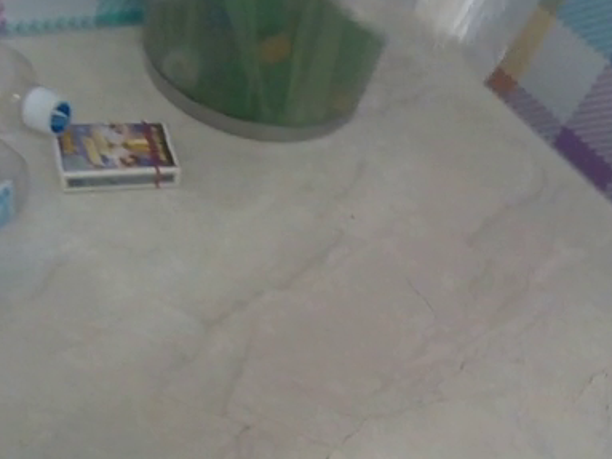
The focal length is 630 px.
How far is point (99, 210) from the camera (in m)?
0.464
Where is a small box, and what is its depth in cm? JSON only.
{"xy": [101, 157], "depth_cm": 47.2}
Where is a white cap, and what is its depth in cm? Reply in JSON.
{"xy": [43, 109], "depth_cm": 44.9}
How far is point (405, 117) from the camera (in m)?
0.652
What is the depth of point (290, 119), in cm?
54.8
